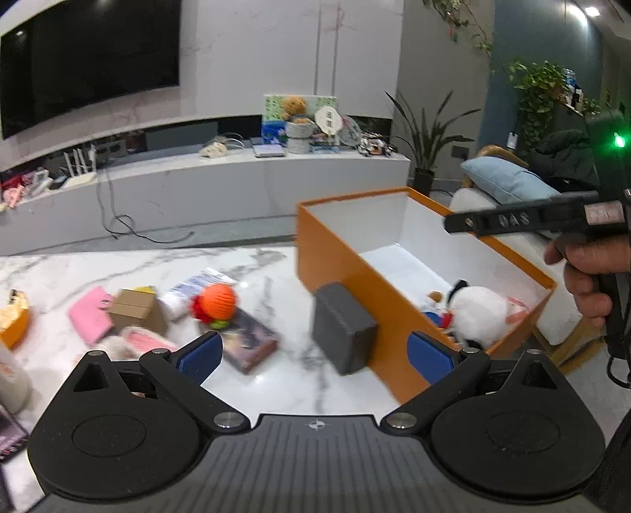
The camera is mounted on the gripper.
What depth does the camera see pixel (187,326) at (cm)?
~34.9 cm.
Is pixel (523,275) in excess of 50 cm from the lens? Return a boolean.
False
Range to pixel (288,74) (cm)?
~130.9 cm.
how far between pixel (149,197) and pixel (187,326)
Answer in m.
~1.167 m.
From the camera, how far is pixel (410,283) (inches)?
~17.8 in.
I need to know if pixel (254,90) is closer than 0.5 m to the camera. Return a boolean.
False
